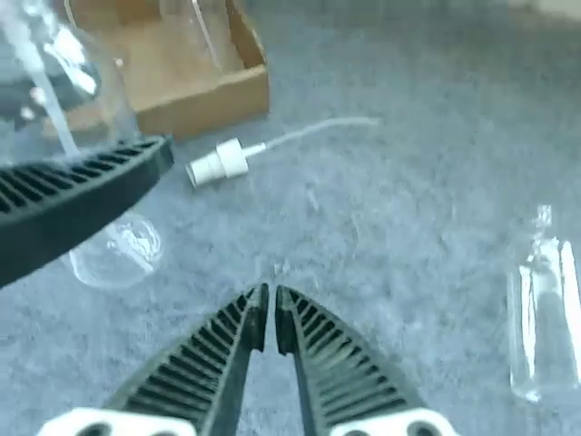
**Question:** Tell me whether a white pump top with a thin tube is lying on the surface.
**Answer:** Yes, it is.

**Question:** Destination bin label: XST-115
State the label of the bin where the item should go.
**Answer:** The item should go in the bin labelled XST-115.

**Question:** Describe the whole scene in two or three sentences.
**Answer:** A mottled blue-grey surface holds a white pump top with a thin tube, a clear bottle lying at the right, and a brown open box at the top left with something clear inside. Another clear, rounded container is at the left, partly hidden by a dark ribbed gripper part. Two more dark ribbed fingers reach in from the bottom edge with their tips close together.

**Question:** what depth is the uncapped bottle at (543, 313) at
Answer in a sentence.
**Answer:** The camera depth at the uncapped bottle at (543, 313) is 252 mm.

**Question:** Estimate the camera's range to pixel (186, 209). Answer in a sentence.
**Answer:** Looking through the camera, pixel (186, 209) is about 291 mm away.

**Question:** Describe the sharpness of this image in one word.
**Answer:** Blurry

